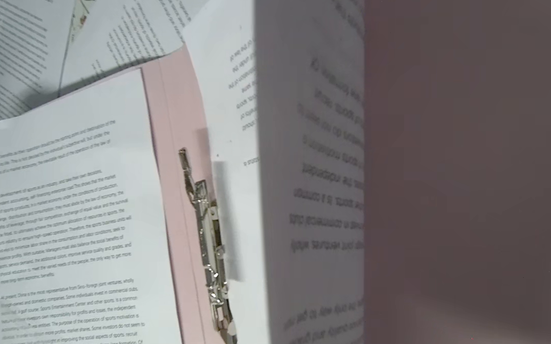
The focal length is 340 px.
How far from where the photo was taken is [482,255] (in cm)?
14.8

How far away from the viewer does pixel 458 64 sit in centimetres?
15.5

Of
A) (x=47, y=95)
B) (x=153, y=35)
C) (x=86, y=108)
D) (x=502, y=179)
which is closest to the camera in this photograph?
(x=502, y=179)

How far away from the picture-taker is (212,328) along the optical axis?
0.743 feet

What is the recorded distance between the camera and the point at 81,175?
0.295 metres

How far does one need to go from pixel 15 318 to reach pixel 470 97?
37.0 cm

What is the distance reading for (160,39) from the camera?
0.864 ft

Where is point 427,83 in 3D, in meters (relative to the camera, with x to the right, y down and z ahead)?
(0.072, -0.039, 0.163)

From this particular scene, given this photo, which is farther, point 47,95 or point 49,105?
point 47,95

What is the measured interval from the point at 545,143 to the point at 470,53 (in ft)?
0.157

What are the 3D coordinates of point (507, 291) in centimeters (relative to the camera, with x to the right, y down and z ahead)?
(10.1, 4.9, 14.2)

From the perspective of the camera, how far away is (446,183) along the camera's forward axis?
6.18 inches

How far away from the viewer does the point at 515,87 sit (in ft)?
0.469

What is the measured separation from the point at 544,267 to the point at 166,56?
0.254 metres

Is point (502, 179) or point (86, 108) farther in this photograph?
point (86, 108)

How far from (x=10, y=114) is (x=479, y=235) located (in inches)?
18.30

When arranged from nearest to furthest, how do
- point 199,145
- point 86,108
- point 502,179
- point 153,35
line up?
point 502,179, point 199,145, point 153,35, point 86,108

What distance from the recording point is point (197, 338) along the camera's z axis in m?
0.234

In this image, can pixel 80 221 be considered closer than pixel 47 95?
Yes

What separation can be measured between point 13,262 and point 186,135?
0.653 feet

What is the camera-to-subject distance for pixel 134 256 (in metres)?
0.267

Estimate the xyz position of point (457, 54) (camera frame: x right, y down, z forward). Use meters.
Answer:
(0.082, -0.049, 0.156)

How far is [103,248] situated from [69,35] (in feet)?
0.612
